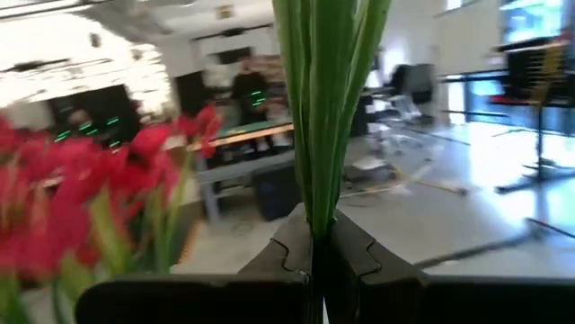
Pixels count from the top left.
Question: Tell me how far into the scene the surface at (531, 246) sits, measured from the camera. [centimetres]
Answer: 166.2cm

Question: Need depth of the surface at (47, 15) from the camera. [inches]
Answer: 117.5in

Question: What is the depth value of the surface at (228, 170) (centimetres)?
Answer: 270.9cm

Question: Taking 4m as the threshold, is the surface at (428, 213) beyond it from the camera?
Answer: nope

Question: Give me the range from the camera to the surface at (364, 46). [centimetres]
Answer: 8.2cm

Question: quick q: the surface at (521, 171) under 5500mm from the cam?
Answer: yep

